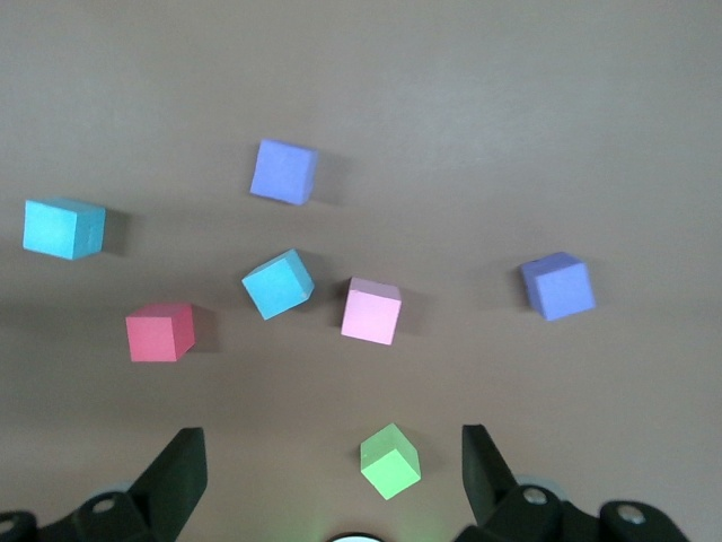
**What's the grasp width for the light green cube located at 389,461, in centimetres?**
8.3

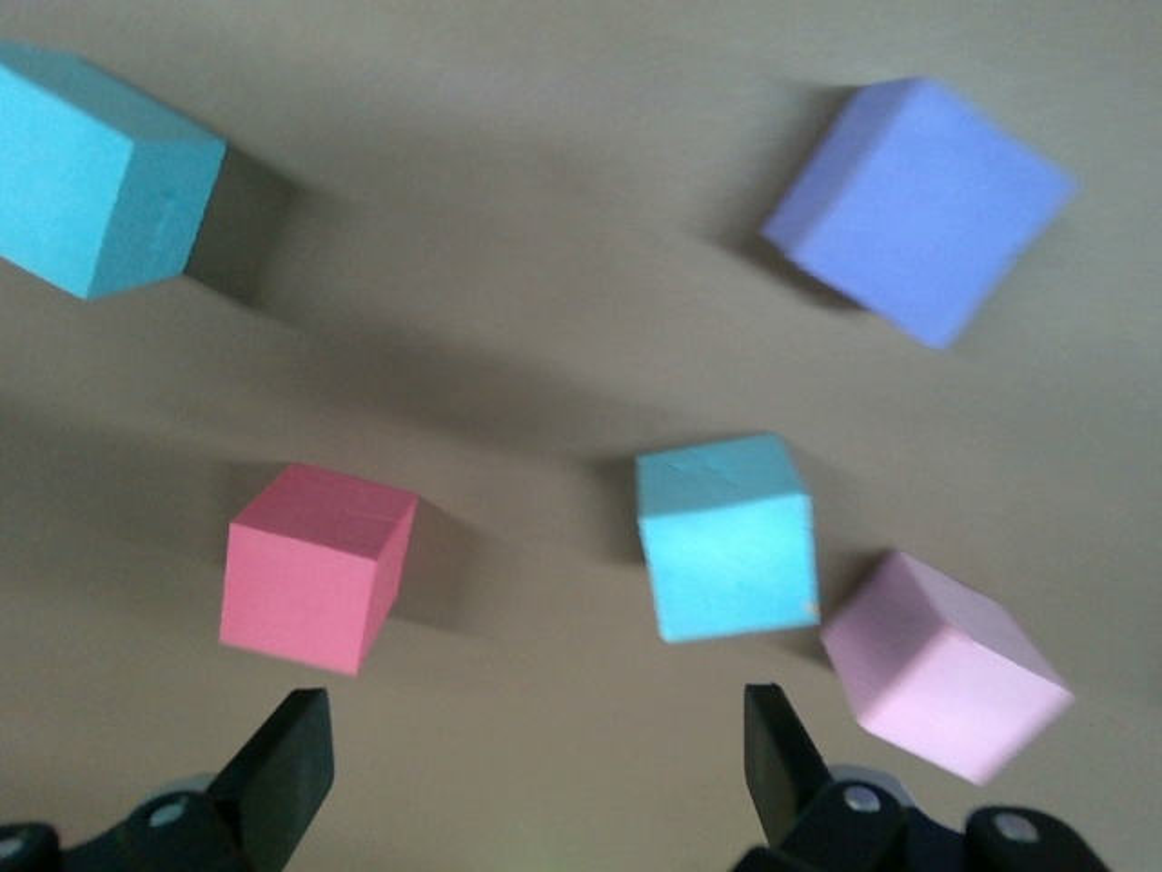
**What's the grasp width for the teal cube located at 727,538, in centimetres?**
6.3

